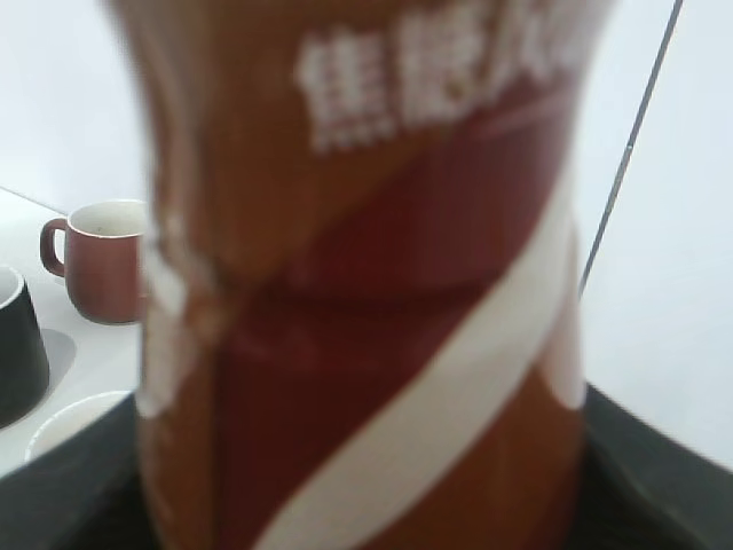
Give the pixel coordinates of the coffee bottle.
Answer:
[367,276]

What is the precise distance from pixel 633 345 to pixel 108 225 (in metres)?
0.426

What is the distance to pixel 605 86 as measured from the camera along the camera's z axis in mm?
356

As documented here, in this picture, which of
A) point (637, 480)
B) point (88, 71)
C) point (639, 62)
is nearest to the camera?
point (637, 480)

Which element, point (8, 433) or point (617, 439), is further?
point (8, 433)

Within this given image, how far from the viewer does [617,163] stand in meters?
0.375

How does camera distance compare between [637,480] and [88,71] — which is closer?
[637,480]

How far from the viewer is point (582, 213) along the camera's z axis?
0.402 meters

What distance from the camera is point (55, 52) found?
0.538 metres

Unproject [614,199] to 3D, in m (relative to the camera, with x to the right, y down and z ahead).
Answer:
(0.168, -0.037, 0.388)

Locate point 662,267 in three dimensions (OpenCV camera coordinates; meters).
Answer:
(0.203, 0.009, 0.392)

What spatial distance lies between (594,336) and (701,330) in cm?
7.0

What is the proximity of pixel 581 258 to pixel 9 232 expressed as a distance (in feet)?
1.793

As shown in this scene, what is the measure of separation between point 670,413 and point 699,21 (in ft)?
0.892

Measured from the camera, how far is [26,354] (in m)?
0.367

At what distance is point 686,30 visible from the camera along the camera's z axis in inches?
12.74

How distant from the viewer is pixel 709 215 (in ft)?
1.197

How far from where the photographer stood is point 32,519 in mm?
60
